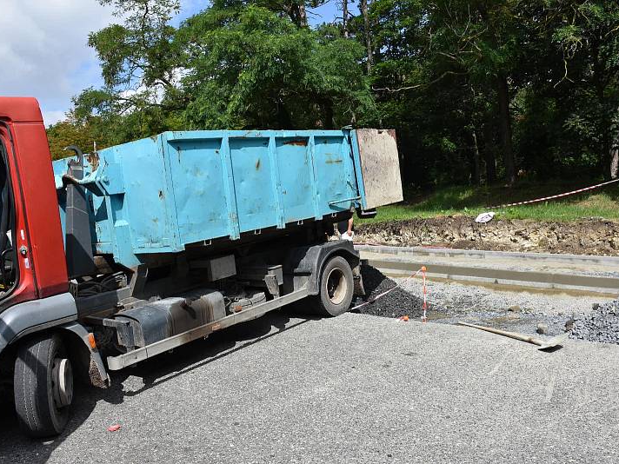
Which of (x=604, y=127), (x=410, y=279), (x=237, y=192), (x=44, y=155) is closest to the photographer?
(x=44, y=155)

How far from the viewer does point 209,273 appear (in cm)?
626

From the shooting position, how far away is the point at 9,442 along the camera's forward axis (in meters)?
4.49

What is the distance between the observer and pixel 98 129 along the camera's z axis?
22735 millimetres

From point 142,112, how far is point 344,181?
1728 centimetres

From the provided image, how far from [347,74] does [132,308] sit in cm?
1484

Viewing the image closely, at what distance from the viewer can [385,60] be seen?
2735 centimetres

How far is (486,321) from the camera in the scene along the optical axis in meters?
7.52

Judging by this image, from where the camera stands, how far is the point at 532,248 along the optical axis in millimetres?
13051

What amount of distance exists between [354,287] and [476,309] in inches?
77.7

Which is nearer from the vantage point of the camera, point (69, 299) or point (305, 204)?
point (69, 299)

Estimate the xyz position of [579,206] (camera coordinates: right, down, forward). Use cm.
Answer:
(792, -75, 1518)

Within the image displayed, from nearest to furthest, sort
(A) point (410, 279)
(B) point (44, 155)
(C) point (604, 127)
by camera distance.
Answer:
1. (B) point (44, 155)
2. (A) point (410, 279)
3. (C) point (604, 127)

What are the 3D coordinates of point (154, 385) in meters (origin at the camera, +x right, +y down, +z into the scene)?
(-1.66, 1.64, 5.55)

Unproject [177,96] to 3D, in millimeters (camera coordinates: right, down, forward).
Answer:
(-5816, -5971, 22911)

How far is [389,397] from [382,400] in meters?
0.08

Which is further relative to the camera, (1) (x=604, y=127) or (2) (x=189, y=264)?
(1) (x=604, y=127)

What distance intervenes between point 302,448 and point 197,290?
2787mm

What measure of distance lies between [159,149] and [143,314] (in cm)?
172

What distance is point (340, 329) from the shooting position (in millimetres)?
7112

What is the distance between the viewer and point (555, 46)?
18174 millimetres

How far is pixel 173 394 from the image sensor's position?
17.3ft
